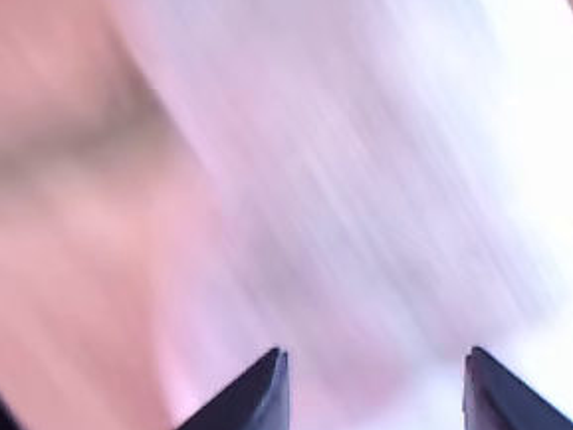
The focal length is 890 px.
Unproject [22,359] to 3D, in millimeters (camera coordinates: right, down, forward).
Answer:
(-90, 50, 320)

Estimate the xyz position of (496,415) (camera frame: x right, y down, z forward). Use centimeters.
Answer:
(2.5, 2.4, 10.7)

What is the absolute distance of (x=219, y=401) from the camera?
11.2 centimetres

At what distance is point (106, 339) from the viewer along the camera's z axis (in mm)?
308

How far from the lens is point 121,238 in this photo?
341mm

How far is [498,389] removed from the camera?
0.373ft

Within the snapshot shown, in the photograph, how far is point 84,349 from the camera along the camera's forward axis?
1.016 ft

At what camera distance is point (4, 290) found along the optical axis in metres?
0.35

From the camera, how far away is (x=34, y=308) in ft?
1.10

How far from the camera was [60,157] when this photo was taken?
39.6cm

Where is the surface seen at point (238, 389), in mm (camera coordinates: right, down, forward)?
(-6, 22, 117)

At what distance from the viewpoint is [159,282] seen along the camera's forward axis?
0.32 metres
